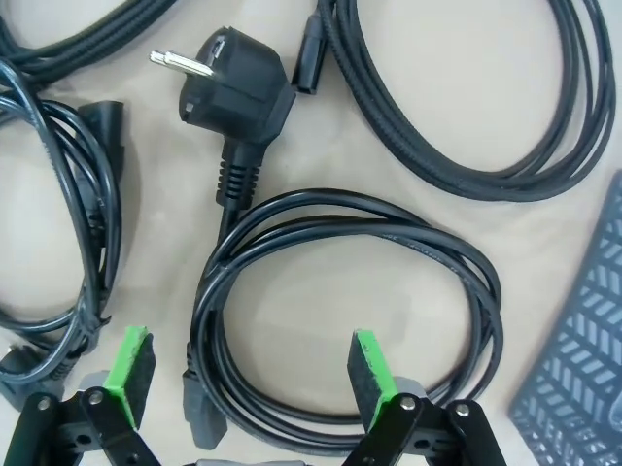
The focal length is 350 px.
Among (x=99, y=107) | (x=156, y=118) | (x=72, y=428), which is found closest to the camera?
(x=72, y=428)

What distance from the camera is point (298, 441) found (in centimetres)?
16.3

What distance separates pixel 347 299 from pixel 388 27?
0.421 feet

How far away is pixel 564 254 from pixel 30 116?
279 millimetres

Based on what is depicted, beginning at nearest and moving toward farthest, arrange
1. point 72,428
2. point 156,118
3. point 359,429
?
point 72,428, point 156,118, point 359,429

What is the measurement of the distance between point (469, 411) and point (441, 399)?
11.6cm

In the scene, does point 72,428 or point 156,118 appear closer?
point 72,428

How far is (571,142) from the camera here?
0.160 m

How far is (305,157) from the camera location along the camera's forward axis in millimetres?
148

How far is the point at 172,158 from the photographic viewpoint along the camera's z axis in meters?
0.141

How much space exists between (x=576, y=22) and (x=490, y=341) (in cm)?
20.0

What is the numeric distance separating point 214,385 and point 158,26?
0.163 meters

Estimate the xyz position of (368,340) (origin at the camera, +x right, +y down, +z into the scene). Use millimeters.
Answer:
(20, 35, 122)

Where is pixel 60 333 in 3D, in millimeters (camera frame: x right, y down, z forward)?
(-134, 49, 153)

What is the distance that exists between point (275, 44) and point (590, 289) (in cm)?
22.4

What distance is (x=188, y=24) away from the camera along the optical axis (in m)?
0.127

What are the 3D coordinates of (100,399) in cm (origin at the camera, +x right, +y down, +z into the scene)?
(-6.1, 4.6, 8.3)

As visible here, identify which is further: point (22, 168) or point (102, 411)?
point (22, 168)

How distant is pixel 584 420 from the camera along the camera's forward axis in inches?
5.55

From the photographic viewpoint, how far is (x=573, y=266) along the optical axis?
0.182 metres

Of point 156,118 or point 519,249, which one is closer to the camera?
point 156,118

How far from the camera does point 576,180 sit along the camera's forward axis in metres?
0.156

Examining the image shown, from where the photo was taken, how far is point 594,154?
15.7 centimetres
